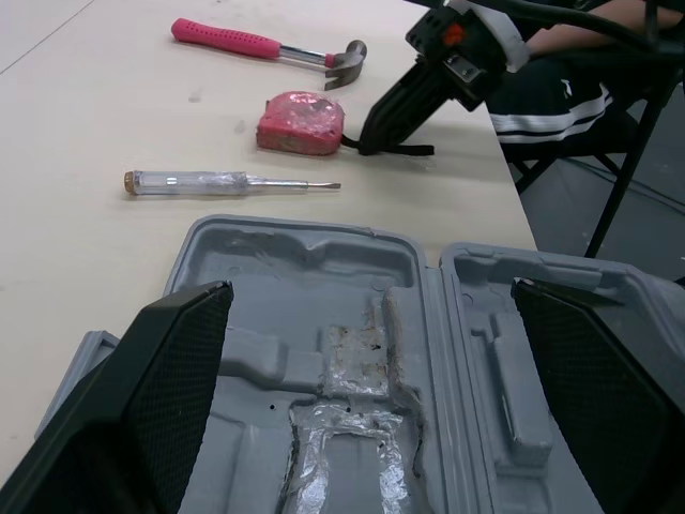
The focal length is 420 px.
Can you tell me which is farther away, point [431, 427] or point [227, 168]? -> point [227, 168]
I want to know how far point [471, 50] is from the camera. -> 0.249 metres
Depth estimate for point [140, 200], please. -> 0.252 metres
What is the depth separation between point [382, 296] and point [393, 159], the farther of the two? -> 0.097 metres
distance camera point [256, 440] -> 0.152 metres
